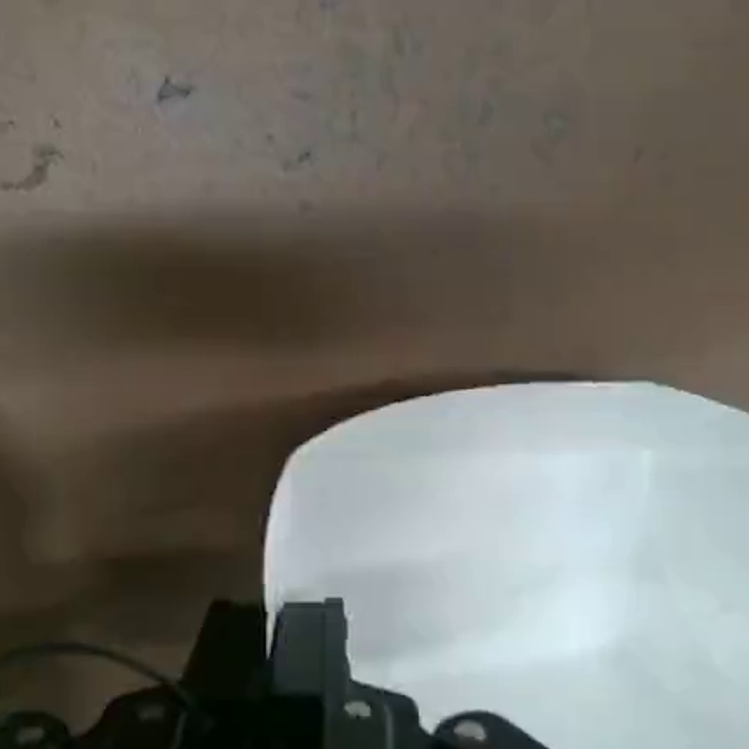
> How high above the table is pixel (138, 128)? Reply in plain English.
Its height is 0.0 cm.
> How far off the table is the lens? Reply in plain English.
It's 16.8 cm up.
